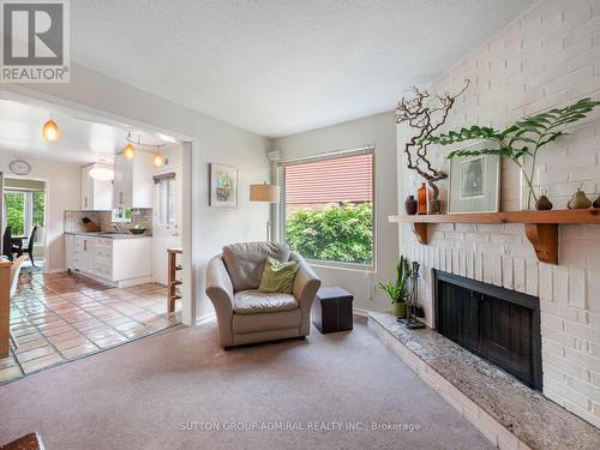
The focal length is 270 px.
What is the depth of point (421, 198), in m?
2.547
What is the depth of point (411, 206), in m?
2.621
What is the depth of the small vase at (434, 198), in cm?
241.2
